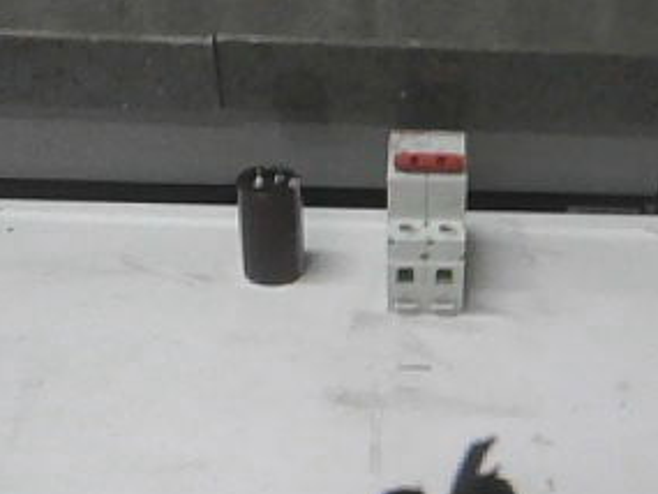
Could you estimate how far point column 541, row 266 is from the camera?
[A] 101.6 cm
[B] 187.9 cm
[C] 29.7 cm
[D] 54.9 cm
[D] 54.9 cm
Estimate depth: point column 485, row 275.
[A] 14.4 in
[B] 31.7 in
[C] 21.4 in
[C] 21.4 in
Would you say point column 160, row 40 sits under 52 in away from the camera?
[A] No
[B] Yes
[B] Yes
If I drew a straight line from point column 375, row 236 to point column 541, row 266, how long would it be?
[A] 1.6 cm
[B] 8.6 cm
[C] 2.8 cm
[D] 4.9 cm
[B] 8.6 cm
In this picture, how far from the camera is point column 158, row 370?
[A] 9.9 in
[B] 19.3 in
[B] 19.3 in
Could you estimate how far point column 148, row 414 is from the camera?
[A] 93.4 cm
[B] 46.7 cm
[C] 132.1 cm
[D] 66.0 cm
[B] 46.7 cm
